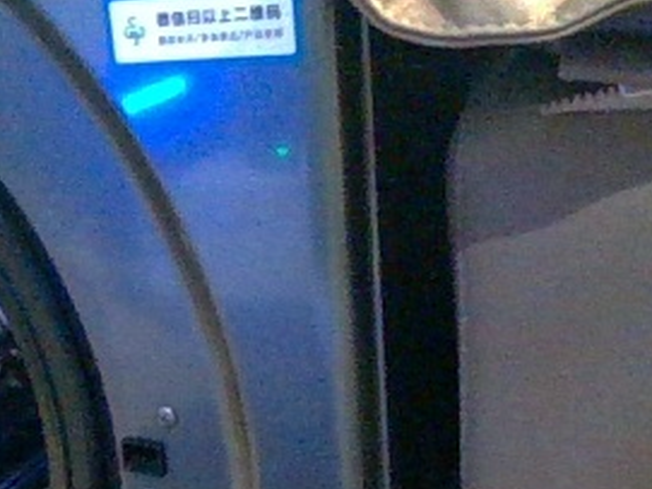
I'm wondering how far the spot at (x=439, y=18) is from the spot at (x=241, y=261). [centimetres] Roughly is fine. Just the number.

11

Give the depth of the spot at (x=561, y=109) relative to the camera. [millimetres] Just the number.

311

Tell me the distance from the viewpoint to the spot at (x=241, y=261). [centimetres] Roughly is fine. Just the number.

33

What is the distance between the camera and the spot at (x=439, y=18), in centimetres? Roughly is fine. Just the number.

27

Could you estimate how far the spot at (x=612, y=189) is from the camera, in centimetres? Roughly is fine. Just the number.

31

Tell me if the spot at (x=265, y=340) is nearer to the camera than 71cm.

yes

